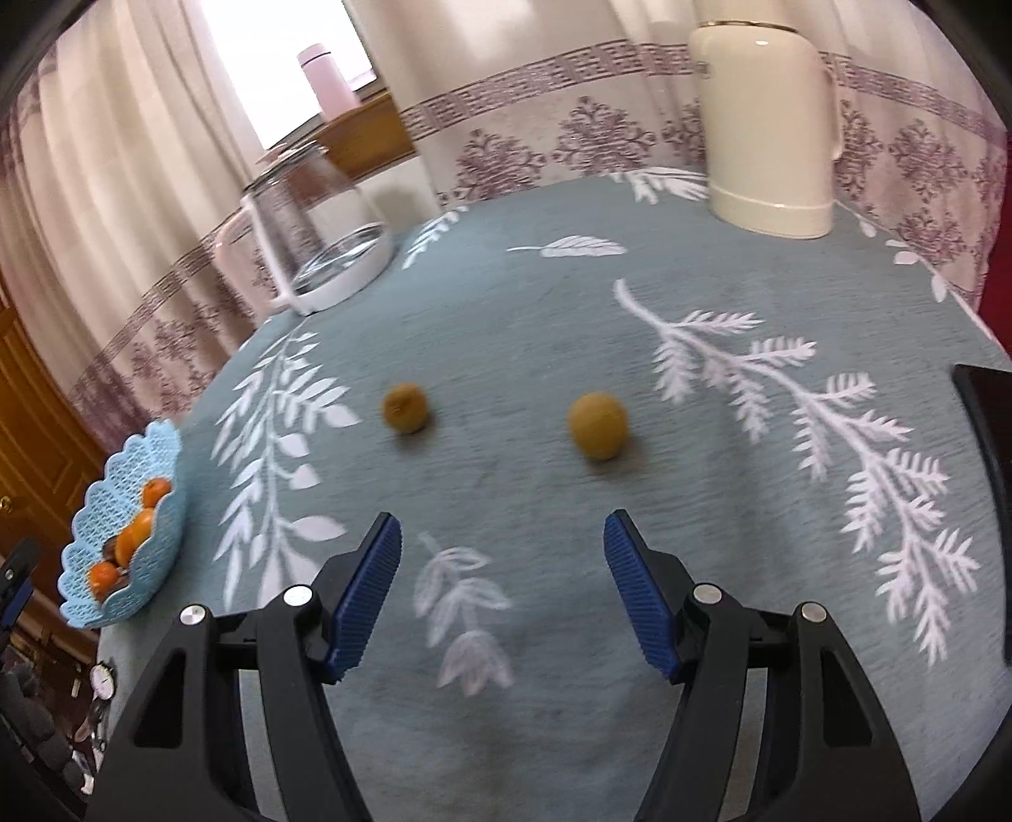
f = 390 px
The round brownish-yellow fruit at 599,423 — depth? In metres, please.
0.152 metres
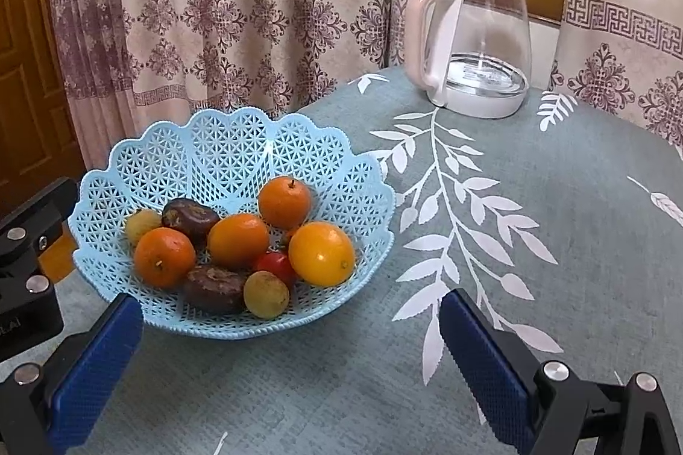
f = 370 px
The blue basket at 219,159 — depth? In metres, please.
0.320 metres
